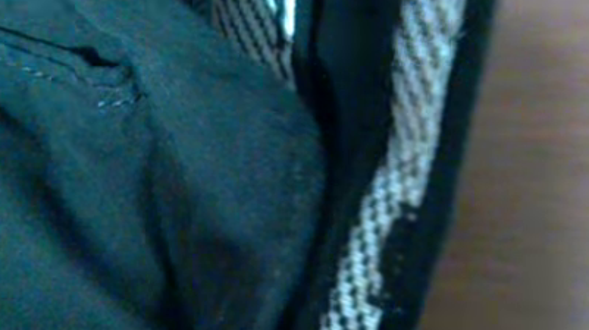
[request] How far does point 500,319 lie from the point of view of this shot?
[reply] Estimated at 3.9 inches.
[request] From the camera, how far is point 576,97?
[reply] Around 4.0 inches.
[request] Between point 218,244 and point 576,97, how far is it?
[reply] About 3.1 inches apart.
[request] Need depth of point 182,299 from the camera.
[reply] 4.2 inches.
[request] What is the distance between the camera and point 219,62?
[reply] Point 219,62 sits about 4.2 inches away.
[request] How far away from the viewer does point 218,244 sit?
[reply] That's 3.9 inches.
[request] How much distance separates the camera from point 585,43?
[reply] I'd estimate 4.1 inches.
